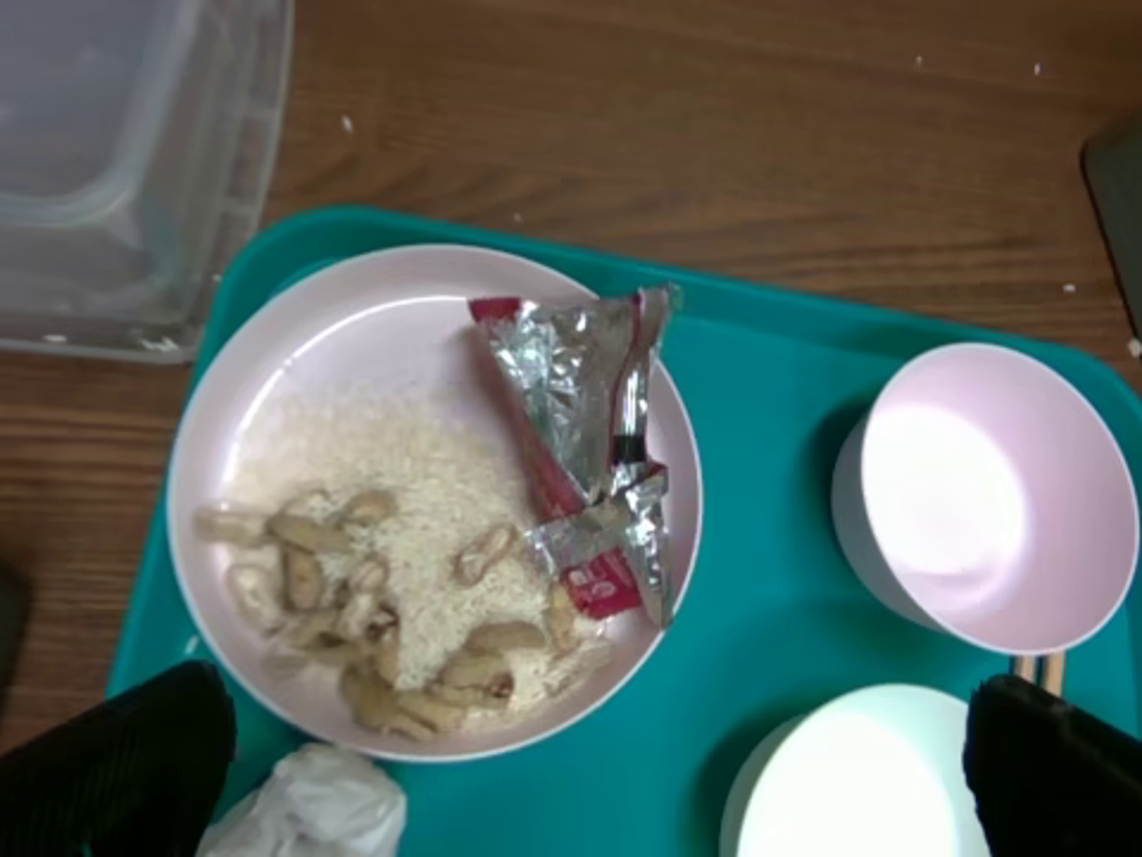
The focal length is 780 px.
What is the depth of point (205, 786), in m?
0.089
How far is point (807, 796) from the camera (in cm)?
28.3
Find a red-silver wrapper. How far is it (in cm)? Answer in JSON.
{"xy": [576, 353], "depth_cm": 27.8}
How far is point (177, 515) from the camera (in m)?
0.258
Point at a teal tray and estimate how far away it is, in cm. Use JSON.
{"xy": [781, 358], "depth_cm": 34.2}
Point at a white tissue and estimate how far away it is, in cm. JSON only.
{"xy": [322, 810], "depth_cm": 21.9}
